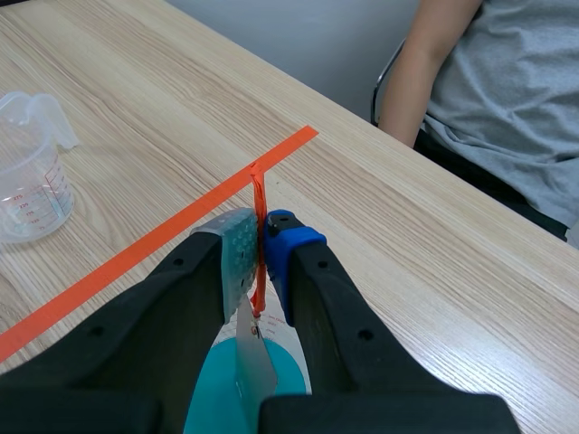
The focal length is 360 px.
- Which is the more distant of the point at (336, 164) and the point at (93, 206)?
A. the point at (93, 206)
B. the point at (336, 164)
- B. the point at (336, 164)
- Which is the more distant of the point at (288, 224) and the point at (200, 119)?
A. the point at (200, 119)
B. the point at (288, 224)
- A. the point at (200, 119)
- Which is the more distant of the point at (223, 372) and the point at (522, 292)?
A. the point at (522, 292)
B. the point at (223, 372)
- A. the point at (522, 292)
